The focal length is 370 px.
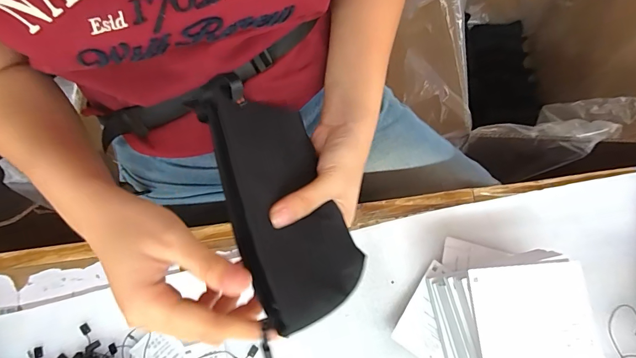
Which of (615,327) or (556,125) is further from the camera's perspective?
(556,125)

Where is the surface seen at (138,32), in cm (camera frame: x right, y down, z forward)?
(-11.7, -9.6, 23.9)

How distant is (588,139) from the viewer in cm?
59.8

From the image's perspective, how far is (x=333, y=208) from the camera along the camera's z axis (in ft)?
0.954

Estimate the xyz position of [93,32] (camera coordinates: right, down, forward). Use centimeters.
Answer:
(-14.2, -9.2, 23.1)

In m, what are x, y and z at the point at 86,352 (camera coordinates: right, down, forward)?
(-0.225, 0.169, 0.355)

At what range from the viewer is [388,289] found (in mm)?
383

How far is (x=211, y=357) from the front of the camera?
356 mm

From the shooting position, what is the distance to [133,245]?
0.216 m

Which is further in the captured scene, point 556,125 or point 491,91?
point 491,91

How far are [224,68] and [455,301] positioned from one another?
0.925 ft

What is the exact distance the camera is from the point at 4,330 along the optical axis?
0.363 metres

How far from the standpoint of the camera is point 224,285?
0.691 feet

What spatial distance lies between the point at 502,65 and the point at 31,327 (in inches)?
53.33

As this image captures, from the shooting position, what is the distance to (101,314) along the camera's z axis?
0.369m

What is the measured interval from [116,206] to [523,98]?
125.9cm

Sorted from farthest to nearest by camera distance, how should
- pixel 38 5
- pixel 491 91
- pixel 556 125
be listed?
pixel 491 91, pixel 556 125, pixel 38 5

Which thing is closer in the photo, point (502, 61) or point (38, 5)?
point (38, 5)

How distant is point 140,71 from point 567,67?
45.42 inches

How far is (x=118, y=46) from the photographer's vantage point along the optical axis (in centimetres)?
24.5

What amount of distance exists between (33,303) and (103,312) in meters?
0.074

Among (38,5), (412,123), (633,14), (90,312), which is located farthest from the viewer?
(633,14)

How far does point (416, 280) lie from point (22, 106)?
1.258 feet
